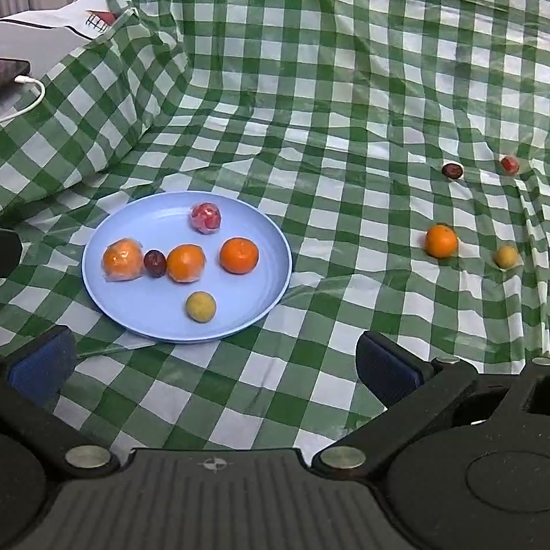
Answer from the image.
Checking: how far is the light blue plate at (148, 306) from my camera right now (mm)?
Maybe 391 millimetres.
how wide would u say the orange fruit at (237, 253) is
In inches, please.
1.5 inches or so.
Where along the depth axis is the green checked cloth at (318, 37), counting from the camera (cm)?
Its depth is about 64.7 centimetres.
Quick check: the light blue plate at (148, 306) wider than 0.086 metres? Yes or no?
yes
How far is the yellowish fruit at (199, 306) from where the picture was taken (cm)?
I'd say 37.2 centimetres.
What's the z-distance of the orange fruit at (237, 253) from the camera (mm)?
Roughly 416 millimetres.
